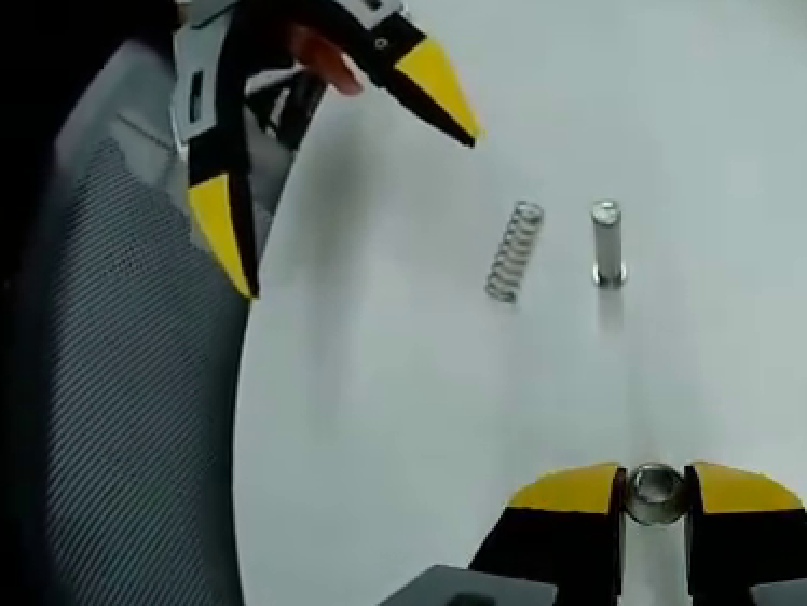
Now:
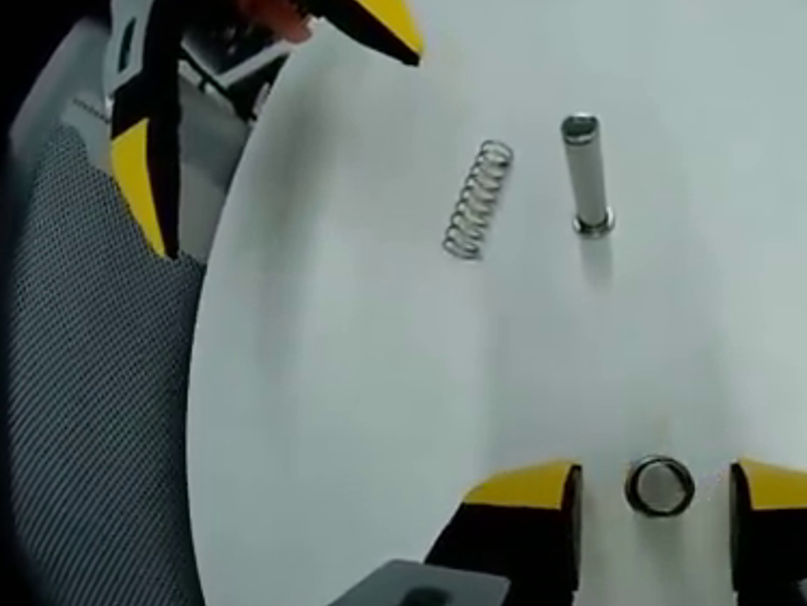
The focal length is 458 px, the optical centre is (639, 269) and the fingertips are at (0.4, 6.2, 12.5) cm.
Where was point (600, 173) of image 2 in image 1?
[619, 243]
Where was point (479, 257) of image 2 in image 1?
[515, 300]
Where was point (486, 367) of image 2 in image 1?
[519, 394]
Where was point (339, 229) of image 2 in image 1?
[385, 265]
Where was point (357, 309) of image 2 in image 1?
[405, 339]
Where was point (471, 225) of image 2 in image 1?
[508, 273]
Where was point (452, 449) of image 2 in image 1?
[483, 466]
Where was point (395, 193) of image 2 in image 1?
[438, 237]
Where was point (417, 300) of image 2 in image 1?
[459, 336]
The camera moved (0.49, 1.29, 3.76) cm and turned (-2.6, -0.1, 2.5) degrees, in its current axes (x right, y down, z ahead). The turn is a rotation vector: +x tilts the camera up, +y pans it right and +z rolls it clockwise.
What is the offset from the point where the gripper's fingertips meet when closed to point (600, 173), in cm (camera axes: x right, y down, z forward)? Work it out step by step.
In image 1: (619, 243)
Lens distortion: small
Without the rotation = (619, 243) rotated by (2.6, 0.1, -2.5) degrees = (618, 223)
Parallax in y = 223 - 173 = 50 px
Pixels from centre = 223 - 269 = -46 px
Depth = (focal length * move down - pixels from centre * move ahead) / parallax = (458 * 1.29 - (-46) * 3.76) / 50 = (590.82 - (-172.96)) / 50 = 763.78 / 50 = 15.3 cm
Right of the camera = (x - centre x) * depth / focal length = (600 - 639) * 15.3 / 458 = -1.3 cm
Down from the camera = (y - centre y) * depth / focal length = (173 - 269) * 15.3 / 458 = -3.2 cm
From the fingertips = (right, down, depth) - fingertips = (-1.3, -3.2, 15.3) - (0.4, 6.2, 12.5) = (-1.7, -9.4, 2.8) cm
Between the fingers? no
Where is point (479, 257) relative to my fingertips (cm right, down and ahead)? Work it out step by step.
In image 1: (515, 300)
Lens distortion: too large to triangulate
Estimated depth: about 17.8 cm
Right of the camera: about -6.5 cm
Down from the camera: about -0.5 cm
From the fingertips = (right, down, depth) - fingertips = (-6.5, -0.5, 17.8) - (0.4, 6.2, 12.5) = (-6.9, -6.7, 5.3) cm
Between the fingers? no
